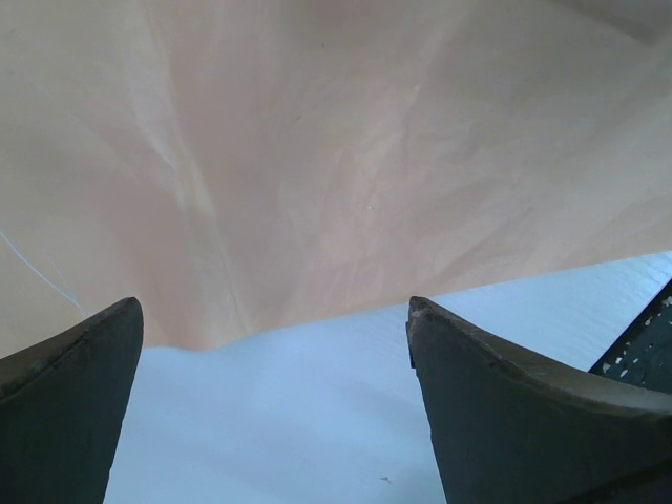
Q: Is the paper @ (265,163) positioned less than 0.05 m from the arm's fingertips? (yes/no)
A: No
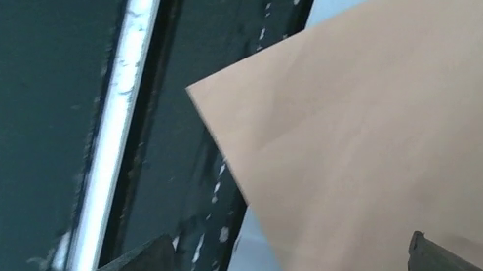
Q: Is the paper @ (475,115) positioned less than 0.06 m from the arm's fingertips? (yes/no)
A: No
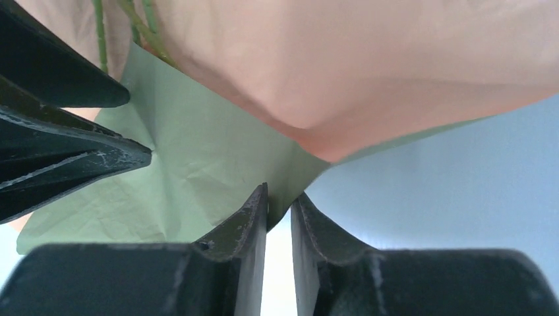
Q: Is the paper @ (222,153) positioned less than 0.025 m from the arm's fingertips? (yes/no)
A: No
